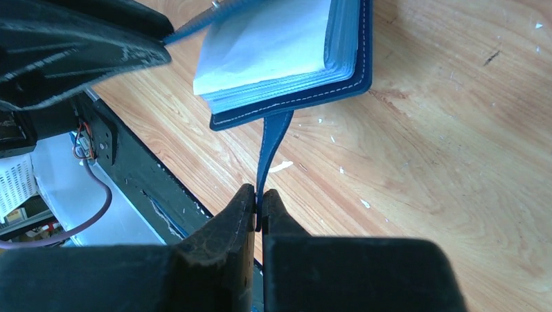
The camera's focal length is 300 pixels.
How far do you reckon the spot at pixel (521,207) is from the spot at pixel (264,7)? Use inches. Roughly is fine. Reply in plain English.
distance from the spot at pixel (521,207) to the spot at pixel (264,7) is roughly 6 in
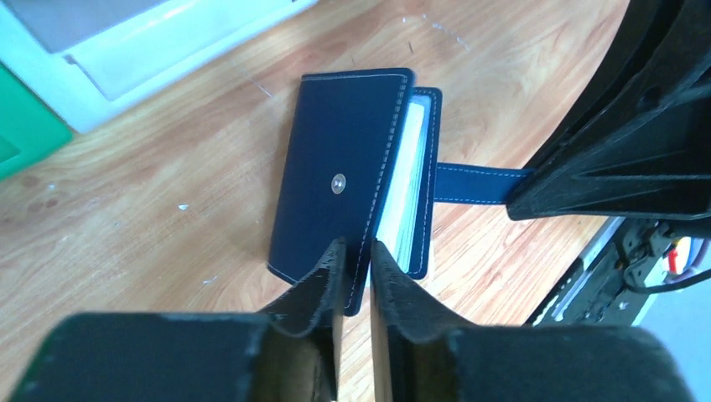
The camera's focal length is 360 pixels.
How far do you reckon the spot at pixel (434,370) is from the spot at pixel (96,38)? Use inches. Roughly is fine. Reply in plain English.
distance from the spot at pixel (434,370) to the spot at pixel (96,38) is roughly 6 in
